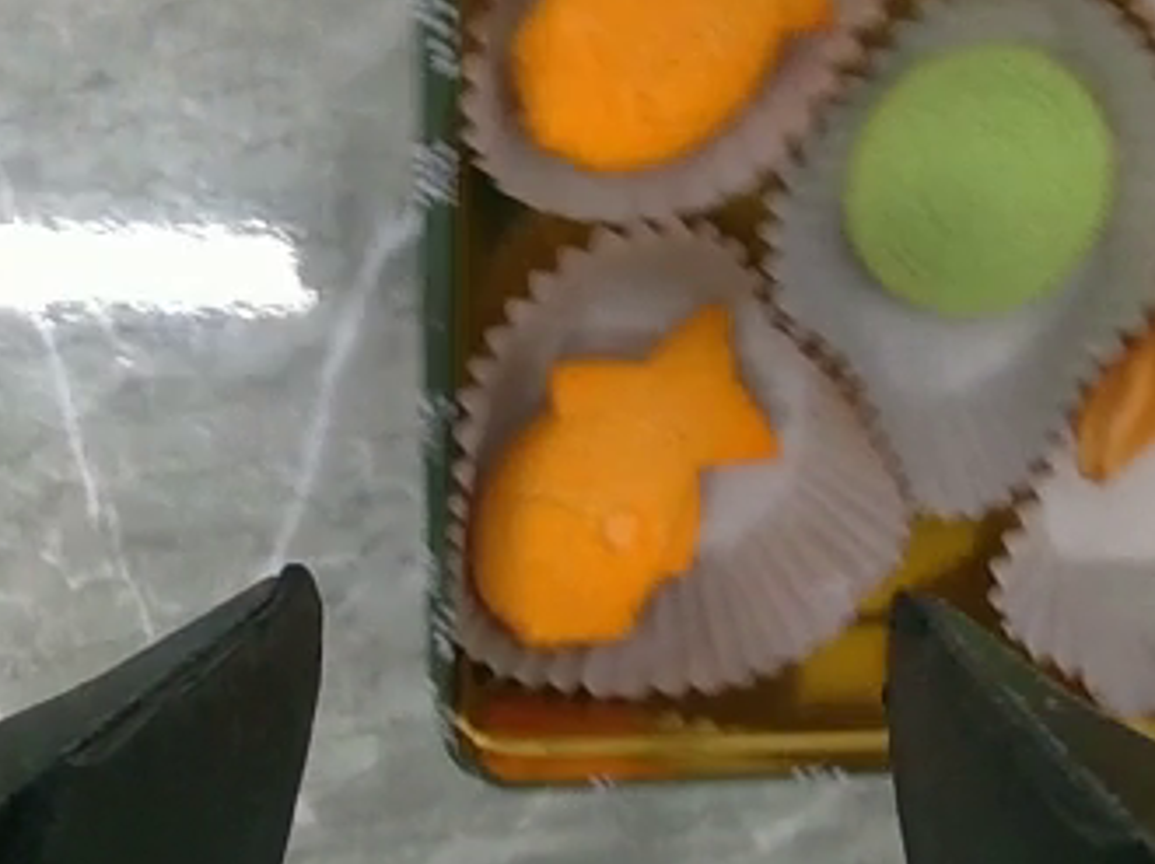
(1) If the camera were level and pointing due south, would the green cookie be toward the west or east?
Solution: West.
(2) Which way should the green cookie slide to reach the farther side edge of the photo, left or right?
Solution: Left.
